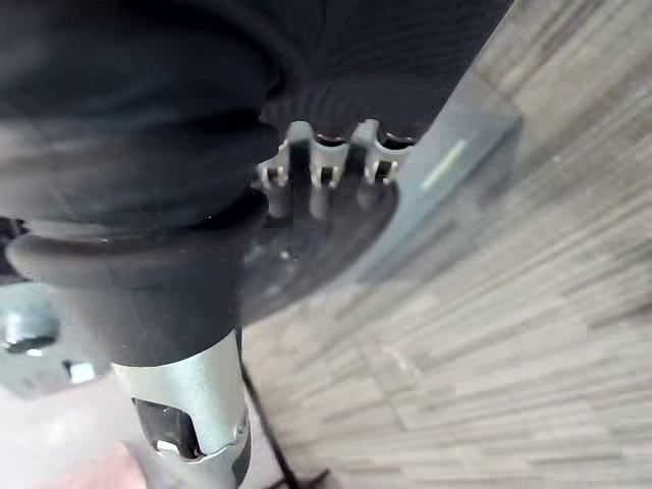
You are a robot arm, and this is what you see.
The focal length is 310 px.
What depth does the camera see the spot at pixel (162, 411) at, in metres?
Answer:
~0.061 metres
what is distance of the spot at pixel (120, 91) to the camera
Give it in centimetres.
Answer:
~3.4 centimetres
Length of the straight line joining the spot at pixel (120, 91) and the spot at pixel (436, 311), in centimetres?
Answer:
~83.8 centimetres
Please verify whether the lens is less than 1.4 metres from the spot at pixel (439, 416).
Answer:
yes
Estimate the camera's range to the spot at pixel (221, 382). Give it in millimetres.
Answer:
~65 millimetres
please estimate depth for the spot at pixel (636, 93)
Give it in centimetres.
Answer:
~42.4 centimetres
